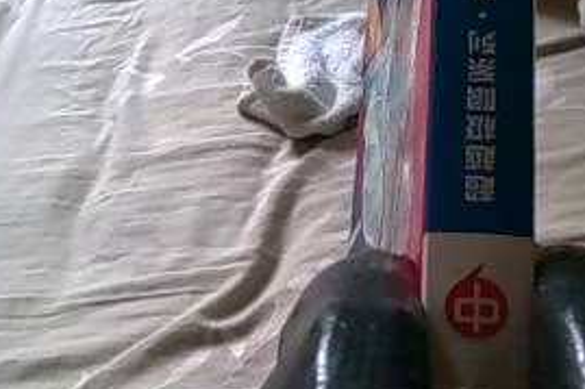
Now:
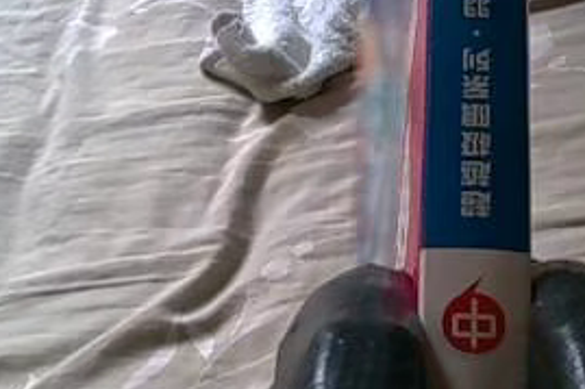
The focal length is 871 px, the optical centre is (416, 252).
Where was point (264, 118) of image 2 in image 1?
[293, 152]
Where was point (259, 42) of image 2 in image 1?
[291, 85]
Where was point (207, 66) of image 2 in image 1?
[244, 107]
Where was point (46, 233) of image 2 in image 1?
[99, 252]
